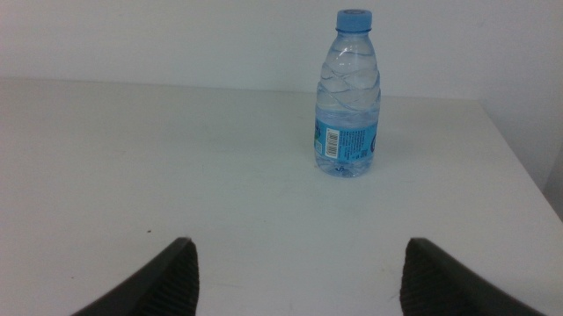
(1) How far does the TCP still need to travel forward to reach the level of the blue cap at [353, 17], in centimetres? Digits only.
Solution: 27
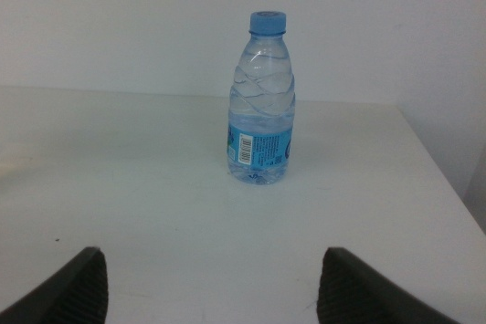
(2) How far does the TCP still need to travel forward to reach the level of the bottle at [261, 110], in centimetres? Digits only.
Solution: 28
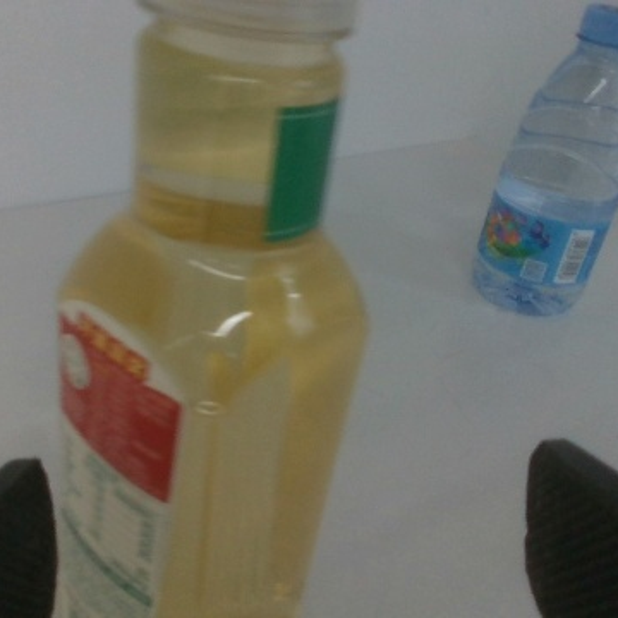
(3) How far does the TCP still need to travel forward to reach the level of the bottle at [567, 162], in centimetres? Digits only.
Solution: 29
